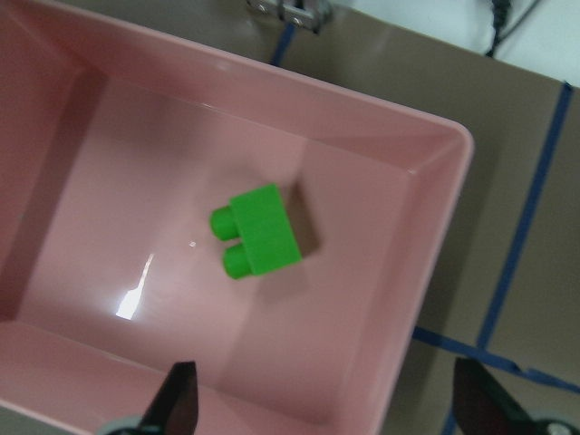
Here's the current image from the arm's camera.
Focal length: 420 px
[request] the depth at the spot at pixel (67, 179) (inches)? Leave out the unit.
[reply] 14
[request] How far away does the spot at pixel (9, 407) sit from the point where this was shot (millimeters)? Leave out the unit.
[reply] 247
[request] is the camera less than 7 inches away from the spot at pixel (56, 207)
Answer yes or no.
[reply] no
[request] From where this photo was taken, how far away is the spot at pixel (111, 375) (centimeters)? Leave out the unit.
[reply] 31
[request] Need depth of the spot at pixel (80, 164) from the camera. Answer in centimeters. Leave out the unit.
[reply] 36
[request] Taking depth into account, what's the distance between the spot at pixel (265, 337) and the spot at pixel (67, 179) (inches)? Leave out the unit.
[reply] 8
